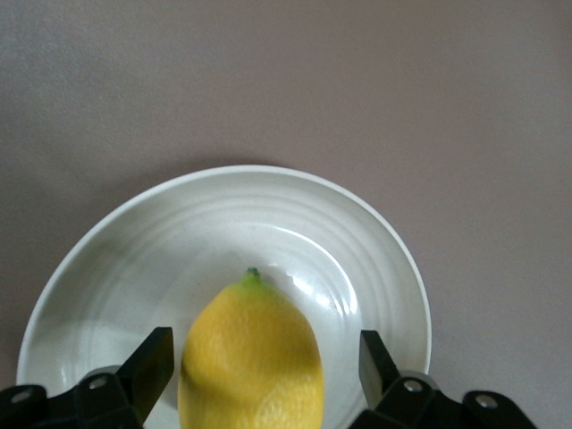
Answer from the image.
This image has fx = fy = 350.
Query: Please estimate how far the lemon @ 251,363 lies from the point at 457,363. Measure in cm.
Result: 17 centimetres.
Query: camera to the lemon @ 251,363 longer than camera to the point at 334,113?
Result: No.
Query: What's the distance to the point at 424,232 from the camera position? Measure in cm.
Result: 22 centimetres.
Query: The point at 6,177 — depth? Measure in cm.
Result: 15 centimetres.
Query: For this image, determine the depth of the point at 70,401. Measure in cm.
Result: 11 centimetres.
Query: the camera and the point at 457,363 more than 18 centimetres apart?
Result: Yes.
